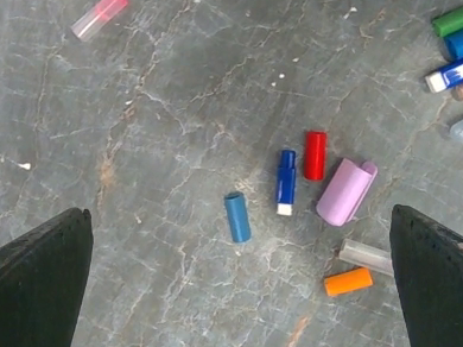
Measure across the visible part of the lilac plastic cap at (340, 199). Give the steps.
True size: about 4.1 cm
Opposite edges: (328, 222), (360, 165)
Apparent size = sqrt((360 - 328)^2 + (222 - 165)^2) = 65 px
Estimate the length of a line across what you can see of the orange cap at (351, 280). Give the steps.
True size: about 3.1 cm
Opposite edges: (325, 288), (371, 275)
Apparent size = sqrt((371 - 325)^2 + (288 - 275)^2) = 48 px
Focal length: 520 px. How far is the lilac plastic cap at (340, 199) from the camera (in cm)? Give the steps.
Depth = focal length * true size / apparent size = 520 * 4.1 / 65 = 32.8 cm
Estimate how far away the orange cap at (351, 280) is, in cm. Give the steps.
Depth = focal length * true size / apparent size = 520 * 3.1 / 48 = 33.6 cm
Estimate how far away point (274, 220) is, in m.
0.343
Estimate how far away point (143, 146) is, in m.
0.343
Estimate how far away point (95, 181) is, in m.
0.349
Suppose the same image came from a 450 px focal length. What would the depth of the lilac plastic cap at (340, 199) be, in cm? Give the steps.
Depth = focal length * true size / apparent size = 450 * 4.1 / 65 = 28.4 cm
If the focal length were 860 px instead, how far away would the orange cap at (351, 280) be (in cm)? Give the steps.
Depth = focal length * true size / apparent size = 860 * 3.1 / 48 = 55.5 cm
